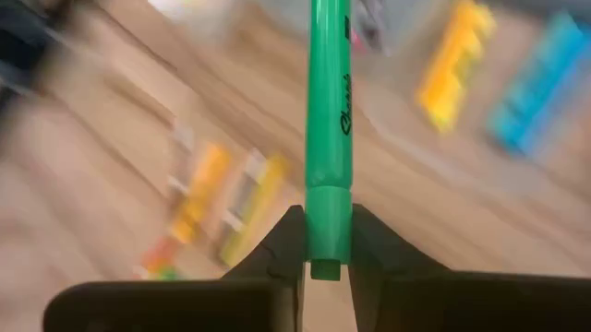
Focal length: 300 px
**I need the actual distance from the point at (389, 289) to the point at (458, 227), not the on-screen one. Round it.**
About 10 in.

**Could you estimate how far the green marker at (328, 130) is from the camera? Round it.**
About 4 in.

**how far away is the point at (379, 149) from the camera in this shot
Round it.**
About 12 in.

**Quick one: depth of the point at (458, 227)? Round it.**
About 11 in.

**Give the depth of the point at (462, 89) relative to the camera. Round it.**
About 12 in.

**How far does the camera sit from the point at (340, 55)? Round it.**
About 5 in.

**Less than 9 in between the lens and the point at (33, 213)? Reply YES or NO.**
NO.

